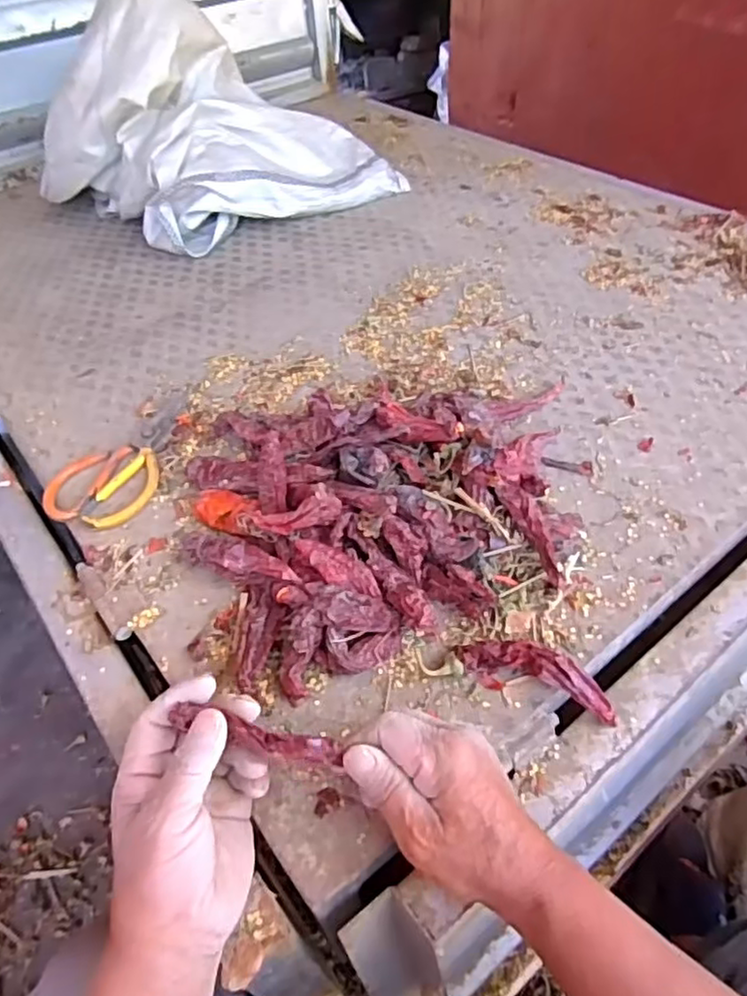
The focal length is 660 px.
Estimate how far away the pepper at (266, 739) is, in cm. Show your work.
Edges: (170, 710), (342, 761)
Physical size ≈ 10.0 cm
Size in the image = √((342 − 170)² + (761 − 710)²) = 179 px
Depth = focal length × physical size ÷ size in the image = 660 × 10.0 ÷ 179 = 36.9 cm
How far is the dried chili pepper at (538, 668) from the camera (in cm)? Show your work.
Edges: (453, 651), (608, 700)
Physical size ≈ 11.1 cm
Size in the image = √((608 − 453)² + (700 − 651)²) = 163 px
Depth = focal length × physical size ÷ size in the image = 660 × 11.1 ÷ 163 = 44.9 cm
